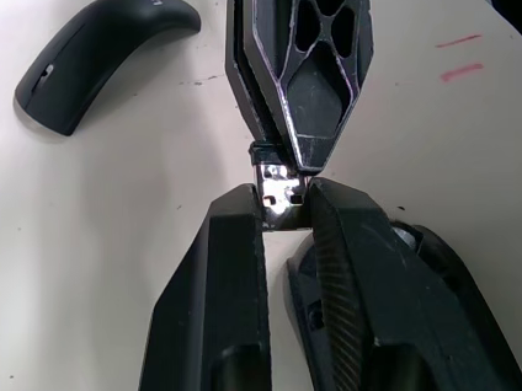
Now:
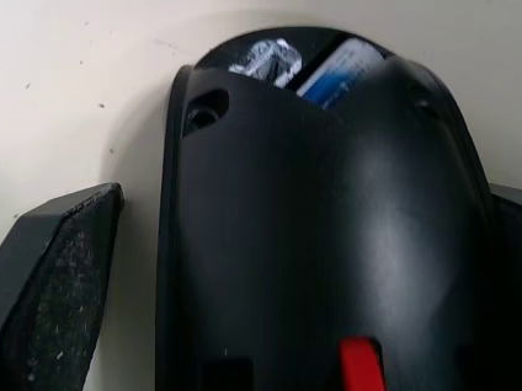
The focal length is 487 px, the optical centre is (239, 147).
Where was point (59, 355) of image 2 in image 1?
on the gripper
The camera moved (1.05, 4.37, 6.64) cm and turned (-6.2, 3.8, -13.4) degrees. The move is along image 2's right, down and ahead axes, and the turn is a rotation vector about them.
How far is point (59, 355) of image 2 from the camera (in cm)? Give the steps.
In image 1: it moves with the camera, so can't triangulate
Estimated depth ≈ 6.9 cm
